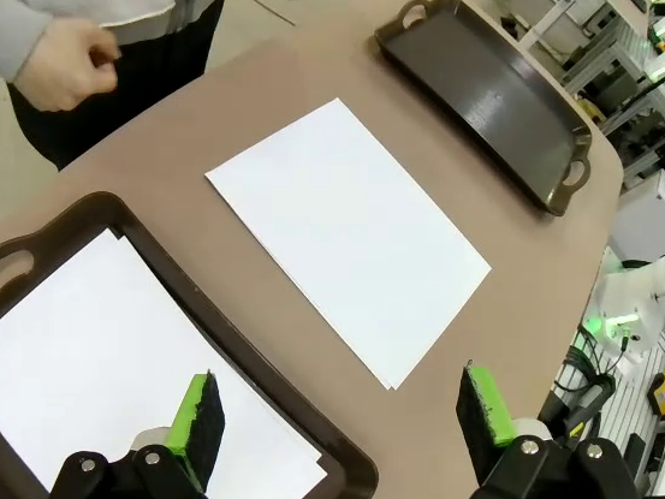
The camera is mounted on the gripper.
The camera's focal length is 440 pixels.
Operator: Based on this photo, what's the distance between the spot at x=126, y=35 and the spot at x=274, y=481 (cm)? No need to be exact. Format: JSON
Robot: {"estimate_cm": 50}
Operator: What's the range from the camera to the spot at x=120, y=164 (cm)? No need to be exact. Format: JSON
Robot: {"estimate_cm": 41}
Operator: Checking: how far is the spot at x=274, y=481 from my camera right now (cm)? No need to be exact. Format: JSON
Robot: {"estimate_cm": 36}
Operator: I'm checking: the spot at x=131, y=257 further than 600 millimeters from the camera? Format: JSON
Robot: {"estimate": false}
